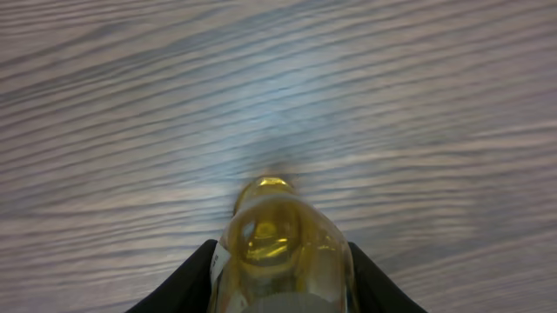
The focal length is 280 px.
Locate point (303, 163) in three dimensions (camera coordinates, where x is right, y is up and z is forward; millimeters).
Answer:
(17, -4, 199)

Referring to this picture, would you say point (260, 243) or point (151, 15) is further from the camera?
point (151, 15)

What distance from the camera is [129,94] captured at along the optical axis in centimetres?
19.6

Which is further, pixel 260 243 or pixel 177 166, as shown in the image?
pixel 177 166

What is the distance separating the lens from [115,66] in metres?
0.196

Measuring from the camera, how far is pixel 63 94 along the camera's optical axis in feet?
0.637

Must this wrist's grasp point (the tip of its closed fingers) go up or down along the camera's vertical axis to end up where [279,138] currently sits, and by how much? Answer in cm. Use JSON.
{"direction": "up", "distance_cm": 4.7}

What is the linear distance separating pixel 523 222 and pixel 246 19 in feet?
0.811

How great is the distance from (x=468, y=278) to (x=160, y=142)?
240mm

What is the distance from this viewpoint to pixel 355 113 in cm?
20.0

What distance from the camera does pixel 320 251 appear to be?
85 millimetres

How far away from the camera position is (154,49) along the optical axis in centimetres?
19.7

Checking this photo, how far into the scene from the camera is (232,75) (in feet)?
0.649

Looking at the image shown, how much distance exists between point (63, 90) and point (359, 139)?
20.9 centimetres

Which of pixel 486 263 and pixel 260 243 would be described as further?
pixel 486 263

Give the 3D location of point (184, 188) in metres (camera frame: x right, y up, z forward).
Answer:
(-0.066, -0.022, 0.196)

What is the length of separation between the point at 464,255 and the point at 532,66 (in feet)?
0.481

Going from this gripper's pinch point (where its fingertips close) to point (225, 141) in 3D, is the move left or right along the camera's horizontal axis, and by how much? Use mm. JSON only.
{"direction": "left", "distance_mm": 36}

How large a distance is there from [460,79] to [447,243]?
0.391 ft

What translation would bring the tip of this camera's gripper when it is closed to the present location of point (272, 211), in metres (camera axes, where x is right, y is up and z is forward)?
(-0.001, 0.015, -0.001)

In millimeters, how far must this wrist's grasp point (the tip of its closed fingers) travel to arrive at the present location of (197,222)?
116

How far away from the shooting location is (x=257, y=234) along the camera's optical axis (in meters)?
0.087

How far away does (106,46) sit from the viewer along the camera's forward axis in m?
0.196

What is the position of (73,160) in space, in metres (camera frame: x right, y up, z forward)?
(-0.143, -0.002, 0.194)

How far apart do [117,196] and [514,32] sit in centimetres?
30.8
